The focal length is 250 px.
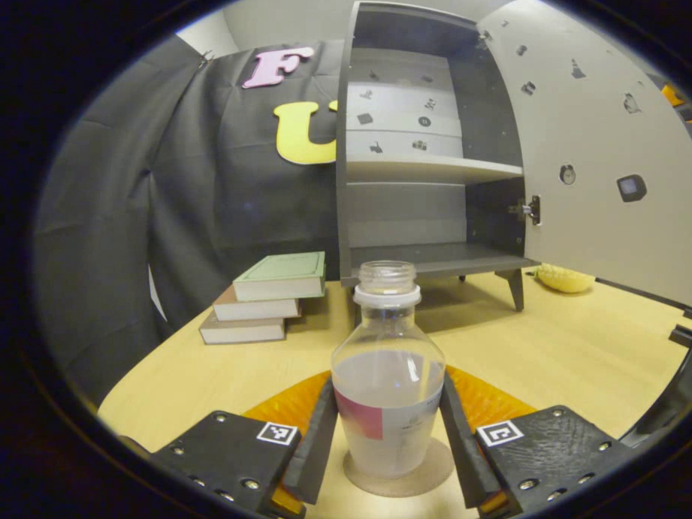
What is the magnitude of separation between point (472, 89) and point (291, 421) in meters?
0.846

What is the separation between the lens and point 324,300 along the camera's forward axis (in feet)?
2.045

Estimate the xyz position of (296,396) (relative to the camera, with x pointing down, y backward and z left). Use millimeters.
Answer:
(78, -102, 29)

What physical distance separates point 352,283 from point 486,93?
650 millimetres

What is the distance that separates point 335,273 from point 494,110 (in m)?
0.752

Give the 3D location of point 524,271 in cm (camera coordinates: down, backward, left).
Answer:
(5.1, -67.4, -62.2)

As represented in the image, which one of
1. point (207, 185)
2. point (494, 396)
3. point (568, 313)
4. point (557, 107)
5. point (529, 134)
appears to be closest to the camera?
point (494, 396)

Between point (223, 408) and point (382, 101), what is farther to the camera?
point (382, 101)

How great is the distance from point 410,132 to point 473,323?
24.06 inches

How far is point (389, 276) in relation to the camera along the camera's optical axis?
0.103 m

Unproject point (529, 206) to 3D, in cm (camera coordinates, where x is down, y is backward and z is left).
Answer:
(-11.8, -35.3, -34.8)

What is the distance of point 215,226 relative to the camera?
2.475ft

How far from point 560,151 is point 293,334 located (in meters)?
0.636

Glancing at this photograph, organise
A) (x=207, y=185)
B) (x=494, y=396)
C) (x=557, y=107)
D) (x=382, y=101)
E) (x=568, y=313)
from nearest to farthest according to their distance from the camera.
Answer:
(x=494, y=396) → (x=557, y=107) → (x=568, y=313) → (x=382, y=101) → (x=207, y=185)

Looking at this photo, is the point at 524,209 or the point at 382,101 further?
the point at 382,101

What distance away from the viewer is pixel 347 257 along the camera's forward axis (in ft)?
1.208

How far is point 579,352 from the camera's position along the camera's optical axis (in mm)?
225

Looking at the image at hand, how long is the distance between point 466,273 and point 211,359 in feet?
1.586

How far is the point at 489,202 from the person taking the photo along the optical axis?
1.665 ft

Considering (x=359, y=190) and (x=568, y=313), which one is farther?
(x=359, y=190)

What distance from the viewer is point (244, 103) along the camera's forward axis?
2.330 ft

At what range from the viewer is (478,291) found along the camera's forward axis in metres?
0.580

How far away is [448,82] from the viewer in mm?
562
